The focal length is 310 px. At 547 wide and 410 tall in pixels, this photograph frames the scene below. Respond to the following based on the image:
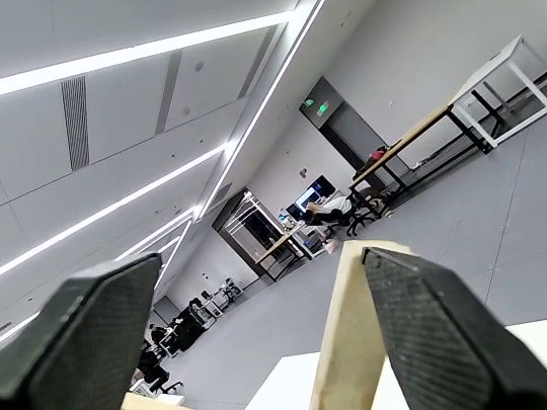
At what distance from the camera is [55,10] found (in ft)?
5.511

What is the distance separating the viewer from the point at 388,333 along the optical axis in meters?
0.078

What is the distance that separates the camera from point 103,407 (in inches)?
2.80

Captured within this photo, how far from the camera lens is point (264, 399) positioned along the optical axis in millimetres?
767

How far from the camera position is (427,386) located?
62 millimetres

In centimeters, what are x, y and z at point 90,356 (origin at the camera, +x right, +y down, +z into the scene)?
(-4.1, 3.4, 6.7)

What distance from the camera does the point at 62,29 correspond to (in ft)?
5.805

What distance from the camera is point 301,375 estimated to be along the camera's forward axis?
0.725m

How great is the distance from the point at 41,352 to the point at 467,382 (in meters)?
0.078

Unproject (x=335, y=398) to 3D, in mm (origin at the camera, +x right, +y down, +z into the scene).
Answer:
(23, 70, 108)

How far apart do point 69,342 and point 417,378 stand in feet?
0.243

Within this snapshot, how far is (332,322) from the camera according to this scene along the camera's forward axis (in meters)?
0.109

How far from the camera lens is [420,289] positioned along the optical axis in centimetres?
6.4

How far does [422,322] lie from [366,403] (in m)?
0.067

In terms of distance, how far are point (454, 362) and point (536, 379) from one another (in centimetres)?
1.2

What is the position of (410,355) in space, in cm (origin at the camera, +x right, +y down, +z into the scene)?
(3.1, 3.4, 6.8)
